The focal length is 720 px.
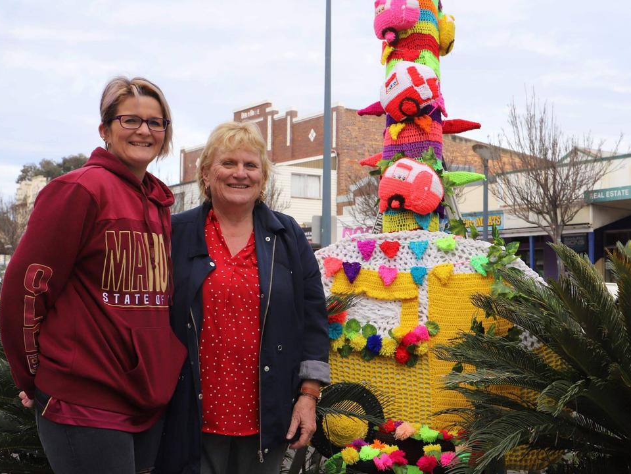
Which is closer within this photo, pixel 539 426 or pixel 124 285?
pixel 124 285

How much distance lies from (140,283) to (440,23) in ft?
10.7

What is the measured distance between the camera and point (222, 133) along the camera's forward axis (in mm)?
2563

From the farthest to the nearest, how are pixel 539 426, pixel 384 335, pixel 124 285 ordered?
pixel 384 335, pixel 539 426, pixel 124 285

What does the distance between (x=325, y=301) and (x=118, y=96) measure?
1007 mm

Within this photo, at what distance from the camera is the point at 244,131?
2.57 metres

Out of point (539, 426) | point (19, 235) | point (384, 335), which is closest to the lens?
point (539, 426)

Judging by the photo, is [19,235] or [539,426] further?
[19,235]

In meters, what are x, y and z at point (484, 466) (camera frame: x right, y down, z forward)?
(0.72, 0.97, 3.05)

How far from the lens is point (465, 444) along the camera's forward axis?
3322 mm

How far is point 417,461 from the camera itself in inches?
148

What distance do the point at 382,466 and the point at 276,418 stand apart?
1506mm

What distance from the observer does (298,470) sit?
11.6 feet

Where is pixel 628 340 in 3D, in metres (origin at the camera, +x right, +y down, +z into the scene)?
(1.57, 0.52, 3.56)

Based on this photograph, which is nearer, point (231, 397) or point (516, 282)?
point (231, 397)

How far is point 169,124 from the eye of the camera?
2.37 m

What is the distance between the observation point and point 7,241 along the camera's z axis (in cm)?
3942

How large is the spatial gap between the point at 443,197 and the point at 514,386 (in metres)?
1.31

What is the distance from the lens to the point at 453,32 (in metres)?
4.75

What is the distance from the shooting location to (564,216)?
1974cm

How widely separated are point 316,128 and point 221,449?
1388 inches

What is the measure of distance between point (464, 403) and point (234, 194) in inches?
77.2

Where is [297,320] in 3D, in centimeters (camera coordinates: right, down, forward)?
(-6, 29, 254)
